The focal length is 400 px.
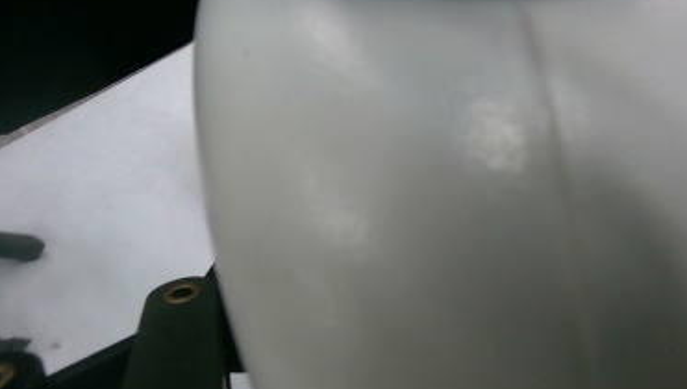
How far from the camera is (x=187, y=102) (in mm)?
459

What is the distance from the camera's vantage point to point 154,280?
33.0 cm

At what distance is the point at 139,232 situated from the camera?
358 millimetres

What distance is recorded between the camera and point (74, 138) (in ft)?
1.410

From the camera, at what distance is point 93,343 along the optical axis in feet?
0.987

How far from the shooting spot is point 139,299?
0.321 m

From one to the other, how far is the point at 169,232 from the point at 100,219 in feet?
0.221

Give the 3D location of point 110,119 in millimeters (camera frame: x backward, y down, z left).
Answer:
(-447, -82, 254)

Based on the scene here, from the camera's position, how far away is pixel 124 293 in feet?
1.061

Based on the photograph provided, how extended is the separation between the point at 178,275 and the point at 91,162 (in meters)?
0.172

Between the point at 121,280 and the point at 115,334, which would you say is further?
the point at 121,280

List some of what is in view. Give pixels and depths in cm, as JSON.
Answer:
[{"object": "mat", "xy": [89, 195], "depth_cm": 38.4}]

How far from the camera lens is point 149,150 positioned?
16.38 inches

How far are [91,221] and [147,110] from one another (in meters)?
0.146

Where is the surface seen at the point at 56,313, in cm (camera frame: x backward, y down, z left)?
(-31.7, 9.2, 22.1)

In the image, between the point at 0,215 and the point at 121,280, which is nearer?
the point at 121,280

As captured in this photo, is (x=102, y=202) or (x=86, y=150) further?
(x=86, y=150)
